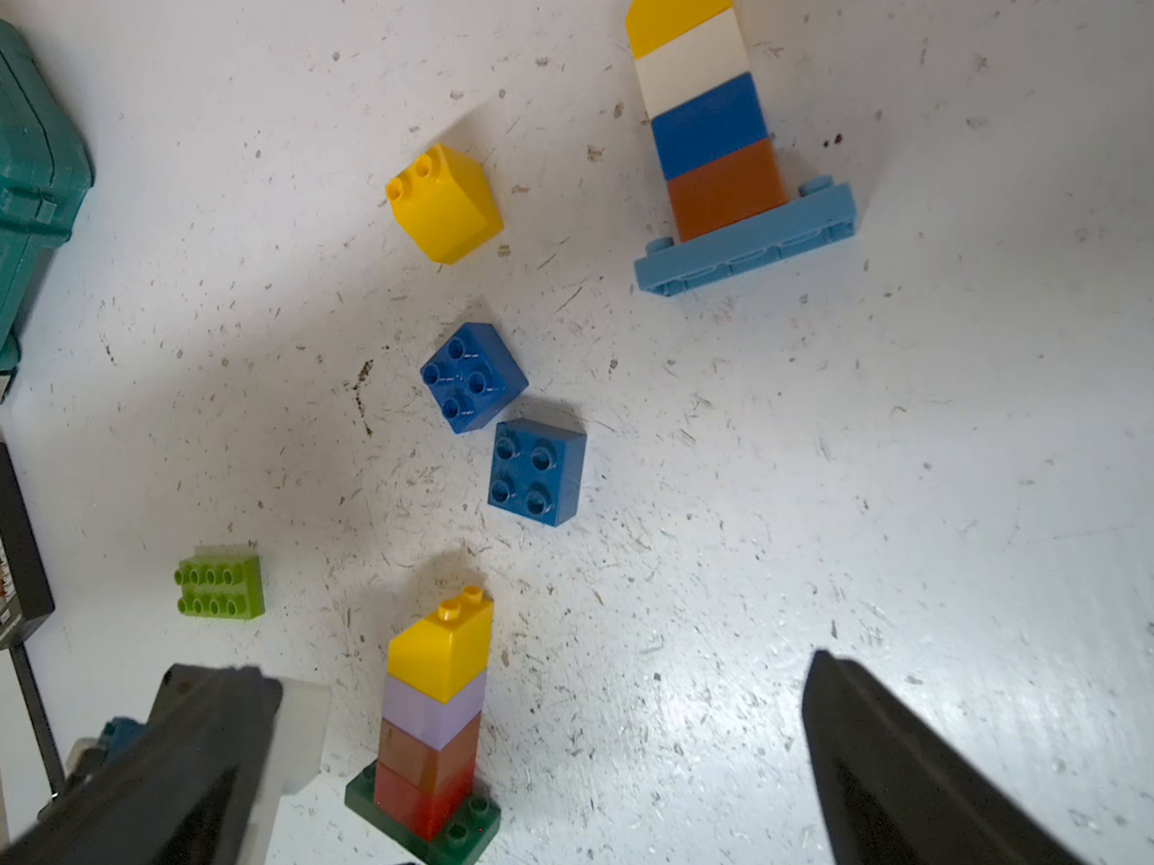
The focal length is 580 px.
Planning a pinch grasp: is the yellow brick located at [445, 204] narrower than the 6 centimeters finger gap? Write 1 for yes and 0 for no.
1
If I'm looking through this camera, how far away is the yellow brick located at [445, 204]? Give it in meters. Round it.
That's 0.23 meters.
